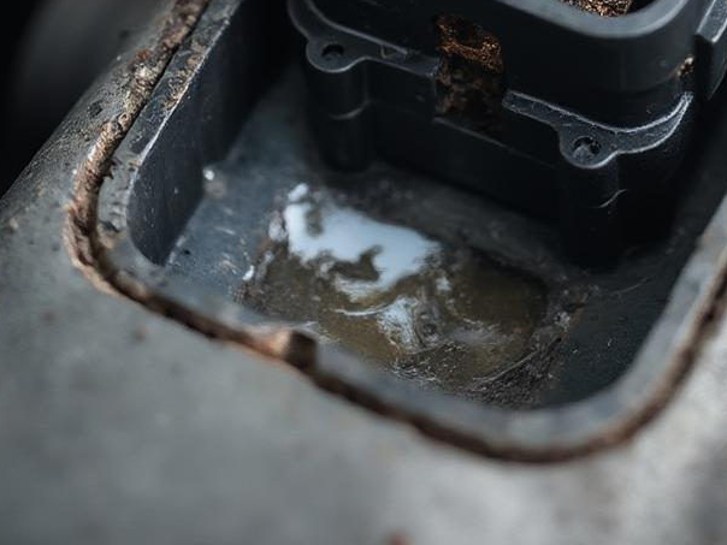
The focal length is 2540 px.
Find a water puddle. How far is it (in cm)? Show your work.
Position in the image: (403, 296)
Endpoints: (264, 242), (549, 355)
Apparent size = √((549 − 264)² + (355 − 242)²) = 307 px
Real size ≈ 2.6 cm
Distance = focal length × real size / apparent size = 2540 × 2.6 / 307 = 21.5 cm
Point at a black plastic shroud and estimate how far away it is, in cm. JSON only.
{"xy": [549, 47], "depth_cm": 19.6}
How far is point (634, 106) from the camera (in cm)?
20.1
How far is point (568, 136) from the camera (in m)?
0.203
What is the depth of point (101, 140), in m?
0.202
